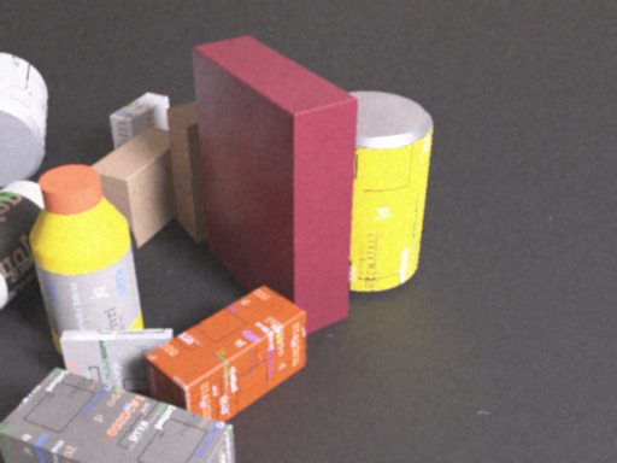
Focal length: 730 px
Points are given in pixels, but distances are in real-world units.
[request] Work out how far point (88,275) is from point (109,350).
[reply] 4.0 cm.
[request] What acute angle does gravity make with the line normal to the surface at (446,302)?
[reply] 0 deg.
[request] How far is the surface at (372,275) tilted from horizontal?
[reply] 90 deg.
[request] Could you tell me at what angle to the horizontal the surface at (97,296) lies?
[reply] 90 deg.
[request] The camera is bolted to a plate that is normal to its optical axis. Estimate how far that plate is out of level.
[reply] 56 deg.
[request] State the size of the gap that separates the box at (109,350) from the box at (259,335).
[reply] 0.3 cm.
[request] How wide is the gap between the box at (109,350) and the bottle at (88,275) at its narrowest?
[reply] 1.6 cm.
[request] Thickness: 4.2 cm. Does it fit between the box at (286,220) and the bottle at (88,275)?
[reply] Yes.
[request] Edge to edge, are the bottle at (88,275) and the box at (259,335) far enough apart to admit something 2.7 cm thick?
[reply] Yes.
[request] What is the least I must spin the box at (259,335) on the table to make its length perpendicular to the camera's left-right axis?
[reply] 44 deg.
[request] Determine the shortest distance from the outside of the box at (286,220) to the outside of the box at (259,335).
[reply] 1.1 cm.
